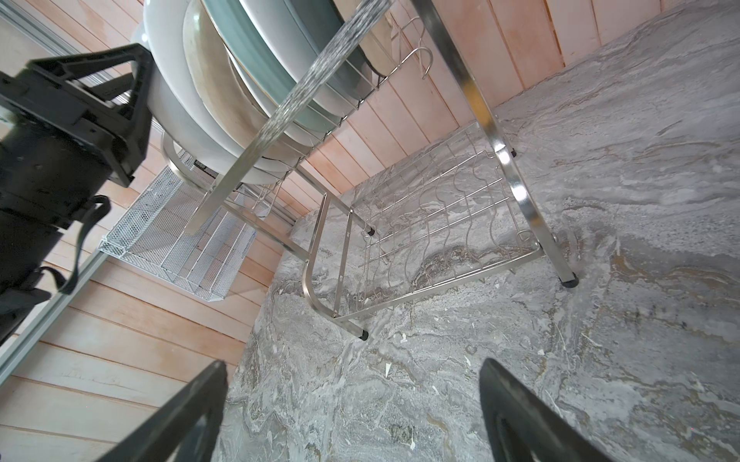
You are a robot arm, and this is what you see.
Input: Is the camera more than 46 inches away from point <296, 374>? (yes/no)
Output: no
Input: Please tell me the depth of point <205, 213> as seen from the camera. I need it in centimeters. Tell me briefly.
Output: The range from the camera to point <205, 213> is 27.2 centimeters.
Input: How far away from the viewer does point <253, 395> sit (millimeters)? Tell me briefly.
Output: From the lens, point <253, 395> is about 609 millimeters away.
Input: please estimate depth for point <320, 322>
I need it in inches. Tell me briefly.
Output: The camera is separated from point <320, 322> by 22.7 inches.
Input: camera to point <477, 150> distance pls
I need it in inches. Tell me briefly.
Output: In this image, the depth of point <477, 150> is roughly 19.9 inches.
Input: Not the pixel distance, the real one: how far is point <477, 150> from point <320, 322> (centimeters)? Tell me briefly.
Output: The straight-line distance between point <477, 150> and point <320, 322> is 47.0 centimeters.
